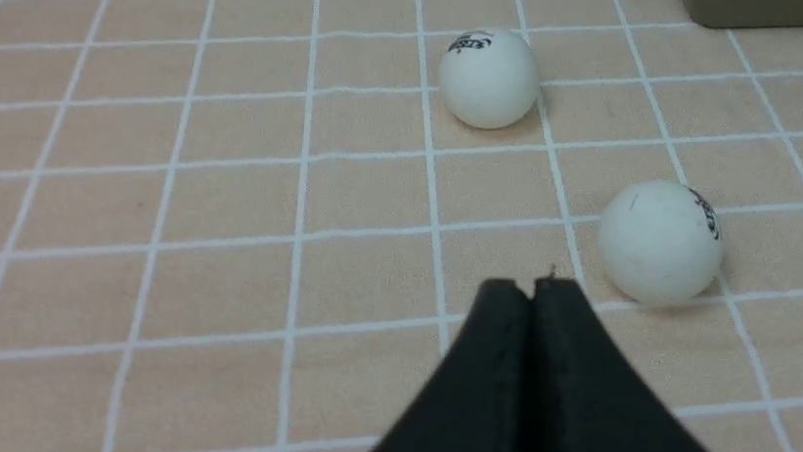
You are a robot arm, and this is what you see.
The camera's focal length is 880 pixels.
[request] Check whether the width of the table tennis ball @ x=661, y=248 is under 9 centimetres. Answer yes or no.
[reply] yes
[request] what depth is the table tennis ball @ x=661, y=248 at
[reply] Around 26.9 centimetres.
